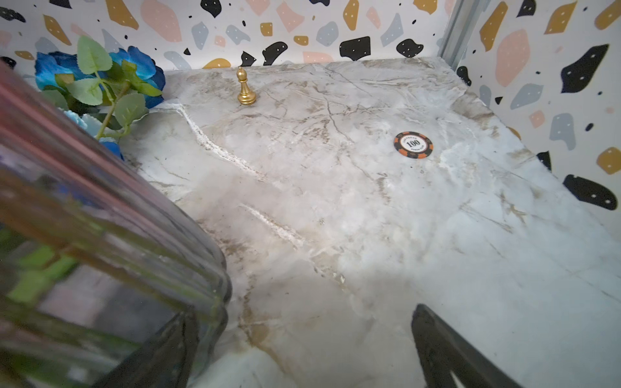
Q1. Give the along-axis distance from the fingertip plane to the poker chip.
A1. Around 17.0 cm

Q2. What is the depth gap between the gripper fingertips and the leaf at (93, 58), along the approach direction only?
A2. Around 22.3 cm

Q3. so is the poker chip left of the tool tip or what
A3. No

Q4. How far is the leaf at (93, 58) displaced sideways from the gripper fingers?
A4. Left 24.7 cm

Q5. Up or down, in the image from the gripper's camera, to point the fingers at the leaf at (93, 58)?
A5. Up

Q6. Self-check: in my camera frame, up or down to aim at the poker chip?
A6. Up

